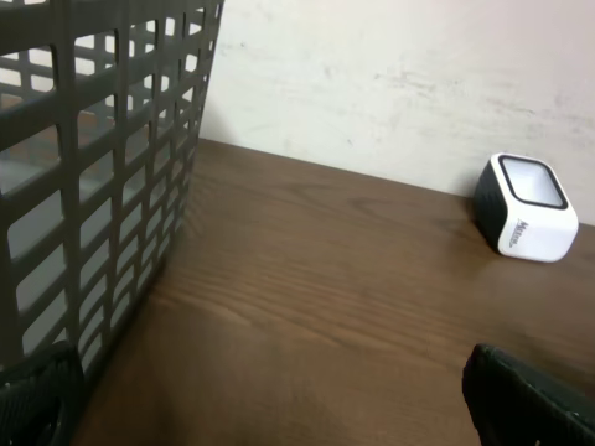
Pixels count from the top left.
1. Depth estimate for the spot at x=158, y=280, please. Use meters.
0.344 meters
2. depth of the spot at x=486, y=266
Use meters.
0.469 meters
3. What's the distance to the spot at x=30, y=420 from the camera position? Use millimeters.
75 millimeters
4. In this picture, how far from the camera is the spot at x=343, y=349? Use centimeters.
32.4 centimeters
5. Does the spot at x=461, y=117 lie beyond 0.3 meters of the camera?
yes
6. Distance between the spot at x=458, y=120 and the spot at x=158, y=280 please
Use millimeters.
452 millimeters
